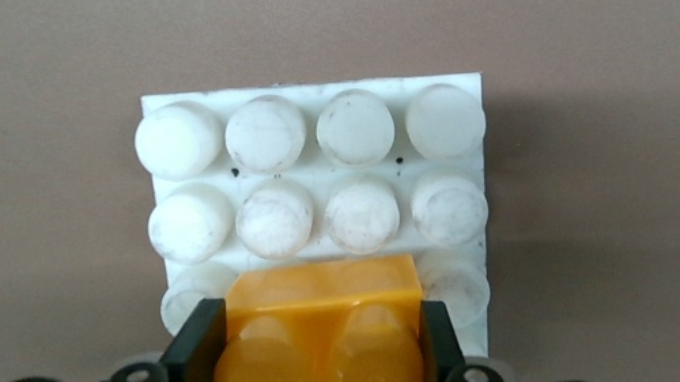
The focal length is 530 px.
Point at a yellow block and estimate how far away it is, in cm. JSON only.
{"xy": [316, 331], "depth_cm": 15.4}
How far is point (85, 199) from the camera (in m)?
0.21
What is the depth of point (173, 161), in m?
0.19
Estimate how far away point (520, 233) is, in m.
0.21
